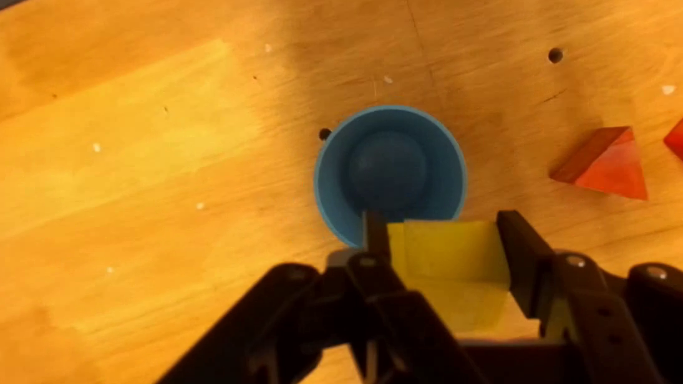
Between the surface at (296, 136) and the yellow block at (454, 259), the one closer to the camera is the yellow block at (454, 259).
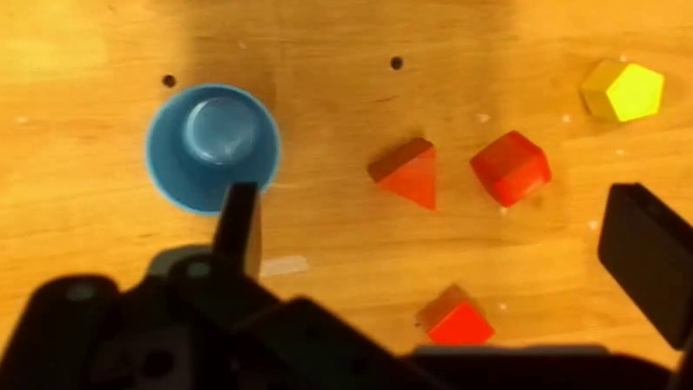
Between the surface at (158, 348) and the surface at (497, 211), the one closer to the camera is the surface at (158, 348).
